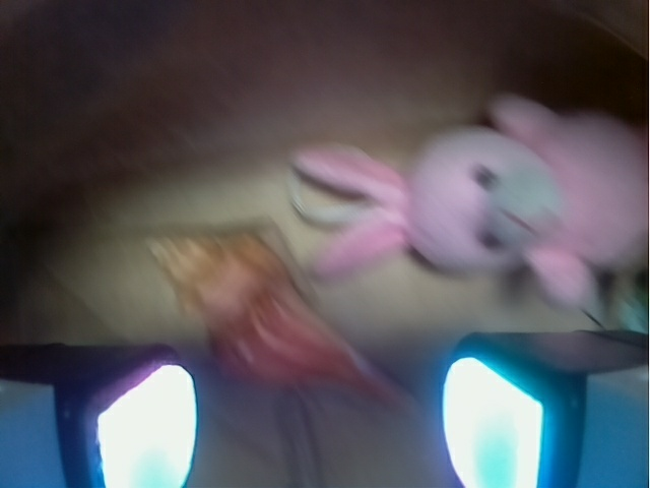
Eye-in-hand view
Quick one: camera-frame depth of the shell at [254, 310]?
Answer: 2.9 in.
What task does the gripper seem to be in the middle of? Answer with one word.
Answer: Grasping
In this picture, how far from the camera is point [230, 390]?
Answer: 3.8 in.
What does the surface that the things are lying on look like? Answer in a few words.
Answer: A dim, beige surface
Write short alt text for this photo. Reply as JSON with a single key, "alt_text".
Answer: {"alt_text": "Blurry view between two glowing gripper fingertips of an orange-red spiral shell and a pink plush bunny on a beige surface"}
